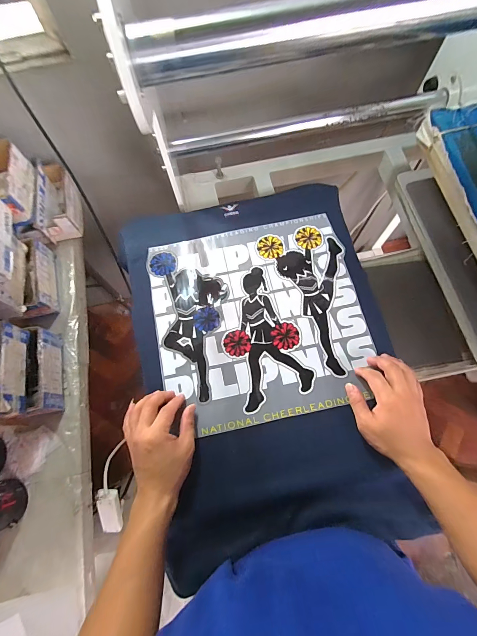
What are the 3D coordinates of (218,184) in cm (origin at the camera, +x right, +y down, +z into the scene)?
(-5.1, -33.2, 76.7)

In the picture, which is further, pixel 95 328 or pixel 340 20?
pixel 95 328

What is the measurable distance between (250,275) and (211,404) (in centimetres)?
23.0

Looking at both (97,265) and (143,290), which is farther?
(97,265)

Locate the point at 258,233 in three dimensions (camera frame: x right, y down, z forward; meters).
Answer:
(0.037, -0.157, 0.573)

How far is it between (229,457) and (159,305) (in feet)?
0.89

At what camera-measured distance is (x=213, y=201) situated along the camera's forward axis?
2.483 feet

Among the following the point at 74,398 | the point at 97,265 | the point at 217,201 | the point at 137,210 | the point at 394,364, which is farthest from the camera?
the point at 97,265

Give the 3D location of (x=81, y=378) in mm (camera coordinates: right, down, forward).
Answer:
(-332, 128, 653)

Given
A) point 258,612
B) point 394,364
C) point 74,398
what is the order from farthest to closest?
point 74,398 > point 394,364 > point 258,612

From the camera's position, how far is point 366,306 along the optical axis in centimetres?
52.2

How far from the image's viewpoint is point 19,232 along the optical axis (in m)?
0.69

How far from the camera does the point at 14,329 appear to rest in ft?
1.77

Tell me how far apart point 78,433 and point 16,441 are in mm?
116

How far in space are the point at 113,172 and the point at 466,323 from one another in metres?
0.83

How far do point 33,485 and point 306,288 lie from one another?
0.62m

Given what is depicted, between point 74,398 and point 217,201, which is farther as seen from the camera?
point 217,201

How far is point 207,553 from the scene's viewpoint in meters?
0.41

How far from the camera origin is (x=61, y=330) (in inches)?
26.41

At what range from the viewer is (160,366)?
0.50 m

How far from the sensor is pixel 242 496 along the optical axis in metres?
0.44

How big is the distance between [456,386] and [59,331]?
1473 millimetres

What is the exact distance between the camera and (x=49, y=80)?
601mm
